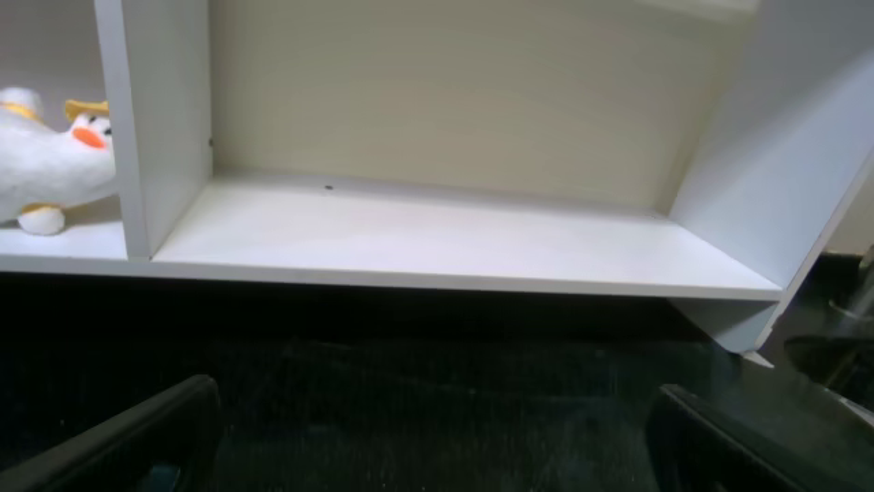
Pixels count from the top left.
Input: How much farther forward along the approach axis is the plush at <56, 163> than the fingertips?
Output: 20.3 cm
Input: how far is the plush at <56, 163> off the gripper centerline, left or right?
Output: Left 25.0 cm
